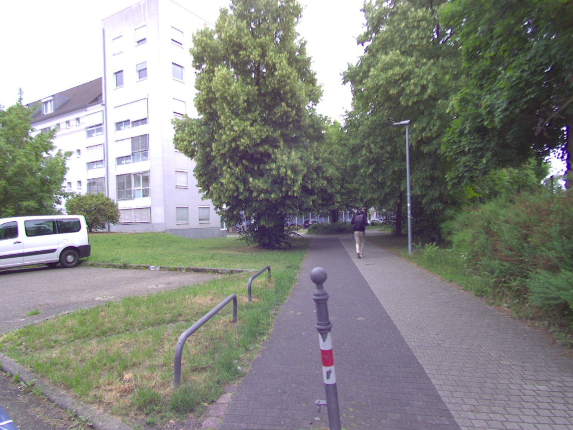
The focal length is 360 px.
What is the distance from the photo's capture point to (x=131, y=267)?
1151 cm

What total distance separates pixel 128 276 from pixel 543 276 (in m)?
9.32

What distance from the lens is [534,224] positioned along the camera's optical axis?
5.83m

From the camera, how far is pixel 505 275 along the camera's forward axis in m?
5.95

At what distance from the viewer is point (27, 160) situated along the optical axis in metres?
17.5

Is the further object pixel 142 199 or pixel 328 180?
pixel 142 199

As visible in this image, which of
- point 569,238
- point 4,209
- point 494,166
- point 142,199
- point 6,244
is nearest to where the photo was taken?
point 569,238

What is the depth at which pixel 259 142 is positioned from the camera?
48.1 ft

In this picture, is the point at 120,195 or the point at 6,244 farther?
the point at 120,195

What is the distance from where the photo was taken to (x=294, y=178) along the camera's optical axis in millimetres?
14209

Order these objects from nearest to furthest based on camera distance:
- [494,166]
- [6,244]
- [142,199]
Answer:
1. [494,166]
2. [6,244]
3. [142,199]

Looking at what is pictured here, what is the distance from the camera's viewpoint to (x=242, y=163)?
15023 mm

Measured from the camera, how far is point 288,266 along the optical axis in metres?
10.7

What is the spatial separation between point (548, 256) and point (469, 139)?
5628 mm

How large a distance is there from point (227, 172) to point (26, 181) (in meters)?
11.2

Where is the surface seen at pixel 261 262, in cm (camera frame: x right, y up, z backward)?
(-84, -153, -1171)

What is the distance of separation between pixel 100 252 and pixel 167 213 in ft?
39.8

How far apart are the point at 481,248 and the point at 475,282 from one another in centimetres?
112

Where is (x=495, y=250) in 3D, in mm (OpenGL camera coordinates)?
(3503, -580, -6311)

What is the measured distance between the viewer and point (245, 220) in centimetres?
1661

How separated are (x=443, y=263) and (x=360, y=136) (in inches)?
297

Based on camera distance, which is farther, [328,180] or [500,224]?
[328,180]

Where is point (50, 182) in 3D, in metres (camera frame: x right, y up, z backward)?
(-12.74, 1.68, -18.36)
